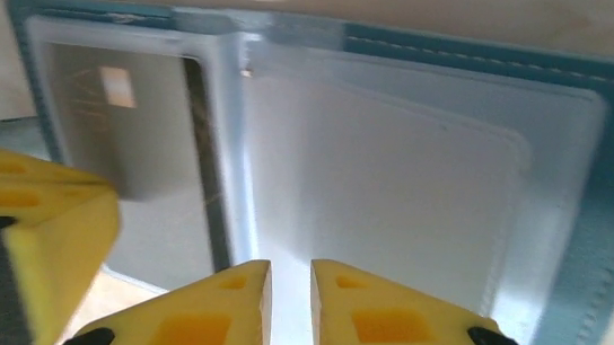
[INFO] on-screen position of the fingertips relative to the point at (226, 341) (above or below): above
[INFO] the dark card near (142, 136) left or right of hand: left
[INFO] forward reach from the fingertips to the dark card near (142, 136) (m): 0.039
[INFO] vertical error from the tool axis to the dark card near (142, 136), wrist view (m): up 0.013
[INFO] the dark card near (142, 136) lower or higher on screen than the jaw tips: higher
